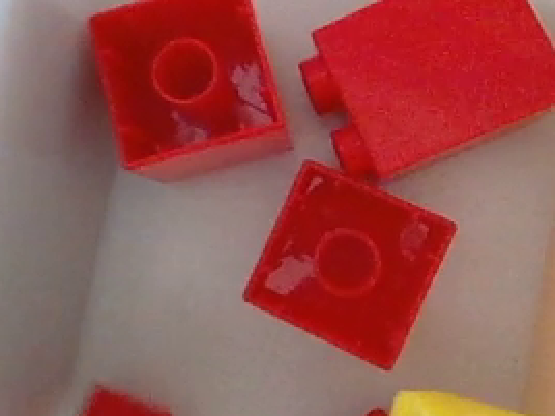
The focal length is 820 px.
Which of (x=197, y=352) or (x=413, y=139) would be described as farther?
(x=197, y=352)

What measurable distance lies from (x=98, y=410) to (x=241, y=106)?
0.07 meters

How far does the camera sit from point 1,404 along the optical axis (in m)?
0.16

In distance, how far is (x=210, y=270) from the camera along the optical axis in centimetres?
19.7

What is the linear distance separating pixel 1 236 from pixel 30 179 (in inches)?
0.52

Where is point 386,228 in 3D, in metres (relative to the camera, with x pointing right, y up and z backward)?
(0.021, -0.004, -0.169)

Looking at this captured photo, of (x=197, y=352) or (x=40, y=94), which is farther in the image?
(x=197, y=352)

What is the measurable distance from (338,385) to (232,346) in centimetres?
2.5

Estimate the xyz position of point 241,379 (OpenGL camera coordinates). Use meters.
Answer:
(-0.009, -0.040, -0.196)

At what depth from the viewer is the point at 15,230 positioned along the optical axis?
0.15 metres

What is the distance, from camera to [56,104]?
0.501 ft

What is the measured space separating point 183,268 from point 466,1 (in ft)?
0.29

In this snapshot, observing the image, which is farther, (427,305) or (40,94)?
(427,305)

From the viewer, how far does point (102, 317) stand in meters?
0.20

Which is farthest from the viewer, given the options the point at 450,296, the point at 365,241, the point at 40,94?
the point at 450,296

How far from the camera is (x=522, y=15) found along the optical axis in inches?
6.31

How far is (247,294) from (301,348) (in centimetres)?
3.5

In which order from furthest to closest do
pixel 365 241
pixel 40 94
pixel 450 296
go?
pixel 450 296, pixel 365 241, pixel 40 94

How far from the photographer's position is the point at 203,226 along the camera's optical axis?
0.649ft

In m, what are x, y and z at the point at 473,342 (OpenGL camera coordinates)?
(0.042, -0.029, -0.193)

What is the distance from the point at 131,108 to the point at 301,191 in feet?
0.12

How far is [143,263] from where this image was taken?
19.9cm

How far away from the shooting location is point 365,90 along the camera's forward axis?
0.16 metres
